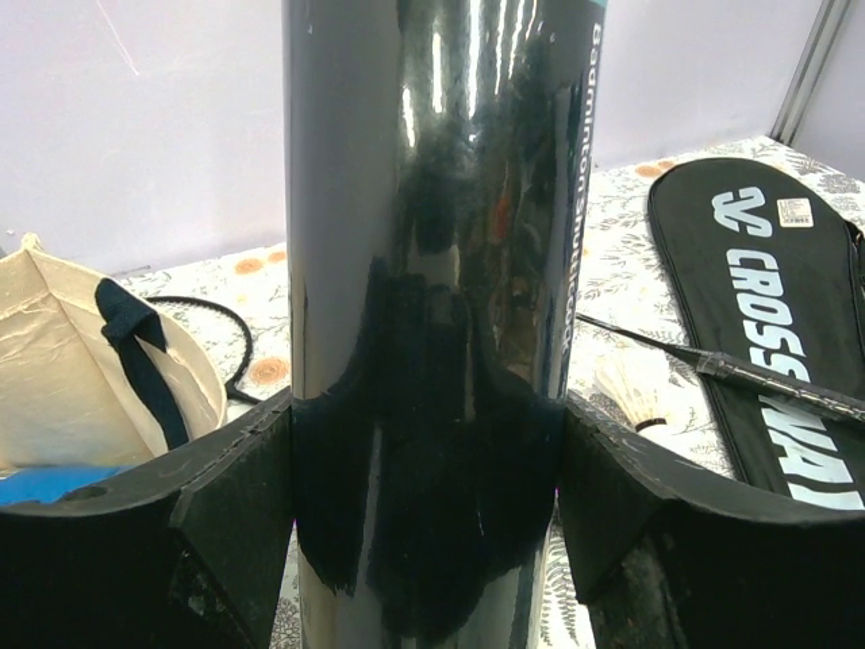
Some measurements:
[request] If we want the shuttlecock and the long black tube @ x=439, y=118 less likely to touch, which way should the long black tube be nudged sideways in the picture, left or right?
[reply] Left.
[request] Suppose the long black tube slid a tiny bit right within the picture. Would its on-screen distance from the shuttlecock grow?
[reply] No.
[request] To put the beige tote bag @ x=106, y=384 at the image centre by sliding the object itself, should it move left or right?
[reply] Right.
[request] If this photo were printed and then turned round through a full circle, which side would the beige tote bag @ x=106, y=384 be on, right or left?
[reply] Left.
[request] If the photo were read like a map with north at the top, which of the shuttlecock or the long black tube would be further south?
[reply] The shuttlecock.
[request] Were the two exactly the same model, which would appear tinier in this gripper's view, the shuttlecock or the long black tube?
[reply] The shuttlecock.
